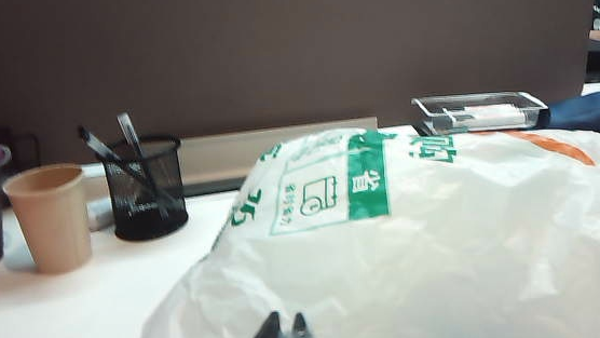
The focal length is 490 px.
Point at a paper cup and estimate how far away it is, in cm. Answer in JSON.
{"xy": [46, 195], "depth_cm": 46.8}
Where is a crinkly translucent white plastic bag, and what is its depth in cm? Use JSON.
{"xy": [464, 262], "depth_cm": 23.3}
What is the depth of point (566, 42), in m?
0.88
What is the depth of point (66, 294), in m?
0.47
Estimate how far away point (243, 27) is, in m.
0.73
